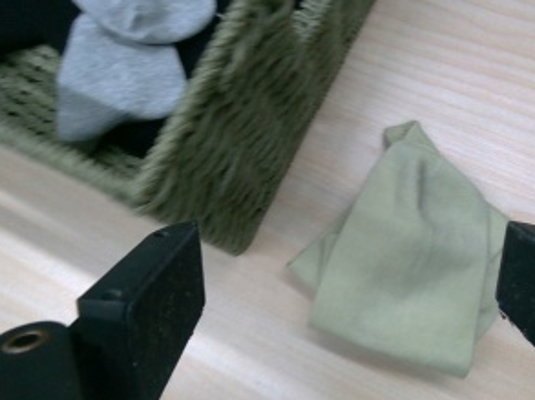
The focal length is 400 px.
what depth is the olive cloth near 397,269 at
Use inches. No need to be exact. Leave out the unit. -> 8
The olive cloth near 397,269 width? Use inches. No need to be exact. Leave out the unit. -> 4
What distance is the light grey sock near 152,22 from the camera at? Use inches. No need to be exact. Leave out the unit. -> 9
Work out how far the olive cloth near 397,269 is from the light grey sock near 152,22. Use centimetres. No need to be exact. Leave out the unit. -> 20
